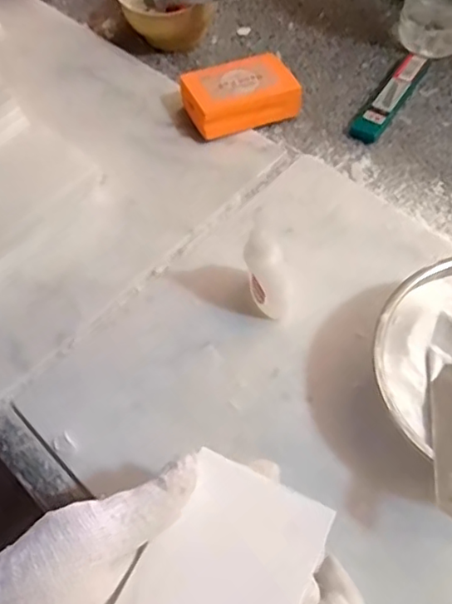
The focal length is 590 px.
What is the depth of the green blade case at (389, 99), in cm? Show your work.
Opposite edges: (423, 57), (356, 139)
Actual size ≈ 9.5 cm
Size in pixels = √((423 − 356)² + (139 − 57)²) = 106 px
Depth = focal length × actual size / size in pixels = 590 × 9.5 / 106 = 52.9 cm
